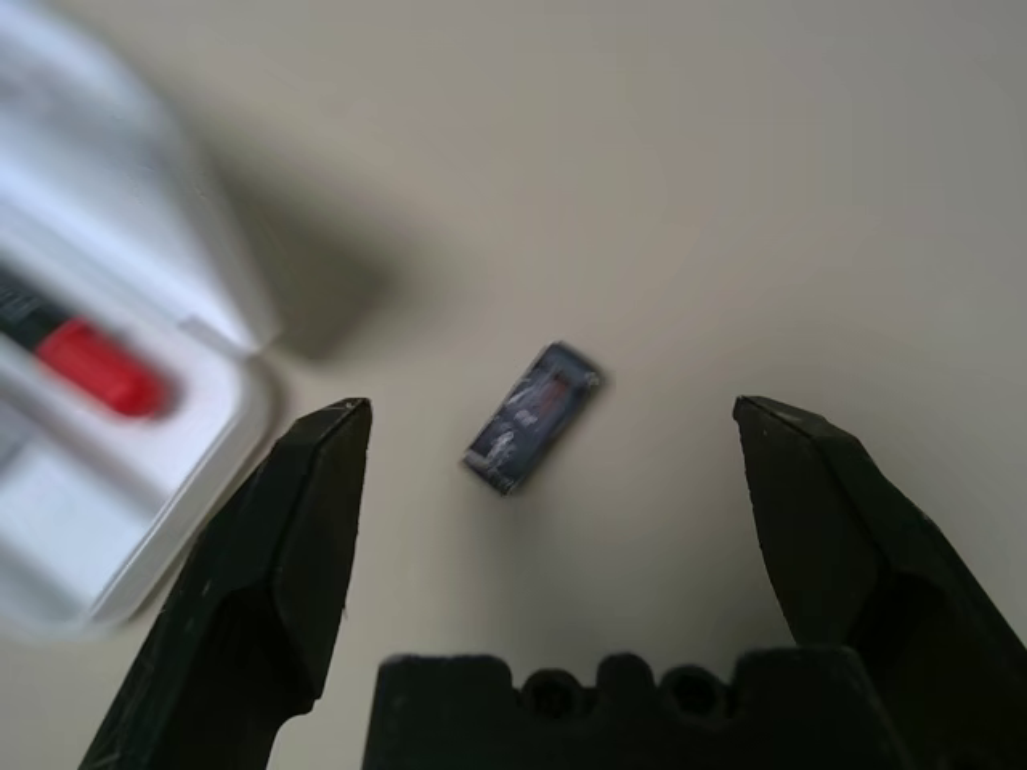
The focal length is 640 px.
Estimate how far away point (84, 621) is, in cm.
16.9
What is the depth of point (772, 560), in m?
0.107
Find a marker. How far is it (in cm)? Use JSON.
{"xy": [76, 352], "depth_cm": 17.7}
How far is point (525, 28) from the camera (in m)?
0.212
